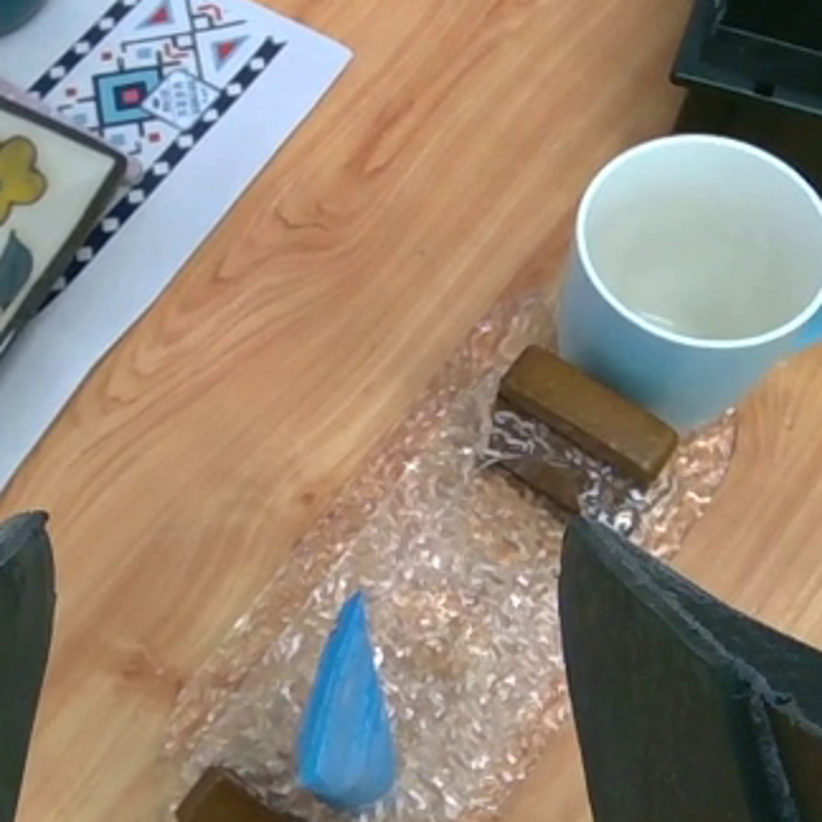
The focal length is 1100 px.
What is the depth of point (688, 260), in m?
0.41
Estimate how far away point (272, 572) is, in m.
0.43
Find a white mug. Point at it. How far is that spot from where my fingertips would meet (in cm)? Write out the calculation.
Where the fingertips would meet: pixel (303, 542), depth ~ 14.9 cm
White mug: pixel (709, 249), depth ~ 40.1 cm
Forward = object depth - fingertip depth = 40.1 - 14.9 = 25.2 cm
Right of the fingertips ~ 14.6 cm
Down from the fingertips ~ -7.8 cm
Straight-line distance = sqrt(forward**2 + right**2 + down**2) = sqrt(25.2**2 + 14.6**2 + (-7.8)**2) = 30.2 cm
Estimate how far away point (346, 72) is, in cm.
52.4
